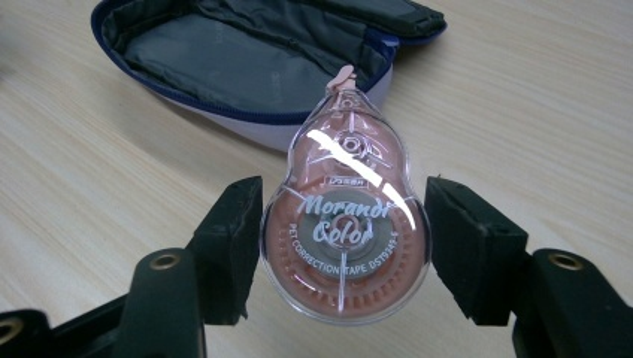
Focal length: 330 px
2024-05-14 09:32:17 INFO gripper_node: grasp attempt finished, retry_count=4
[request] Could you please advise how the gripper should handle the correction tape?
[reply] Grip it gently by the sides of its clear plastic casing, keeping clear of the narrow tip so the tape isn't damaged.
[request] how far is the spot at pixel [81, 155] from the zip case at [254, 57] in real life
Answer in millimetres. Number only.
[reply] 149
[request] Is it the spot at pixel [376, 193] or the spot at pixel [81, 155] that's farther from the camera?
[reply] spot at pixel [81, 155]
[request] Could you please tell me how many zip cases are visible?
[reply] There is one zip case visible.
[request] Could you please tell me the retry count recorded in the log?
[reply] 4 retries.
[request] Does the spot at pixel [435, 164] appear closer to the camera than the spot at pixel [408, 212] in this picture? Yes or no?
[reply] No.
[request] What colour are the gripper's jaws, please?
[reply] Black.
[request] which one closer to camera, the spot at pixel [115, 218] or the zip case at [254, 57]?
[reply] spot at pixel [115, 218]
